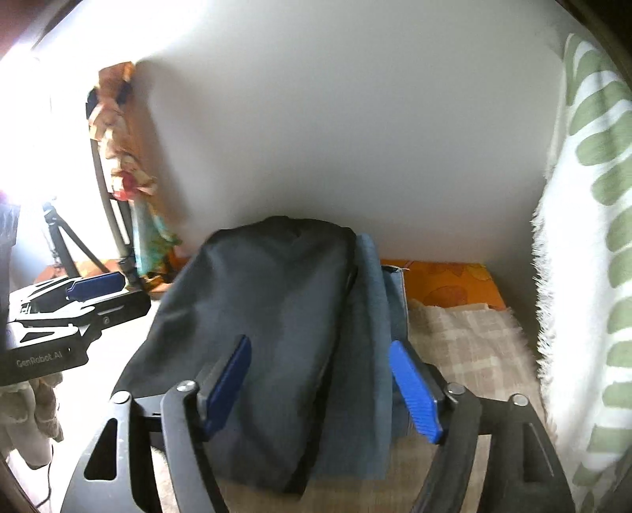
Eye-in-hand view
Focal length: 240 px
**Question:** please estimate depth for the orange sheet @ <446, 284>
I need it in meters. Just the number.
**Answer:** 0.308

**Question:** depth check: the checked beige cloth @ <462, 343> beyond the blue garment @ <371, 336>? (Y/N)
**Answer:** Y

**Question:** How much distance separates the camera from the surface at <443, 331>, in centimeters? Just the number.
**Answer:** 25.5

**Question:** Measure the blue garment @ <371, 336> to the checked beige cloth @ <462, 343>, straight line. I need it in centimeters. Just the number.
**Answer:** 13.2

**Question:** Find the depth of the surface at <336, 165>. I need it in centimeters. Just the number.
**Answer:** 22.4

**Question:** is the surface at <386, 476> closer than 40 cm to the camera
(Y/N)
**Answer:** Y

